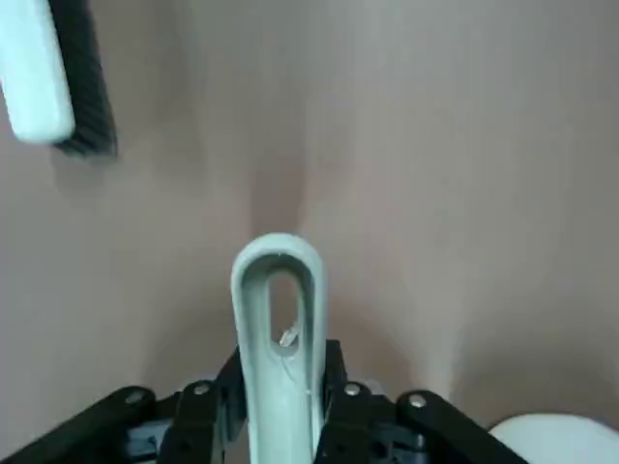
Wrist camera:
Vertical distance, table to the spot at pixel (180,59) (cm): 0
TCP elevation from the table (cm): 14
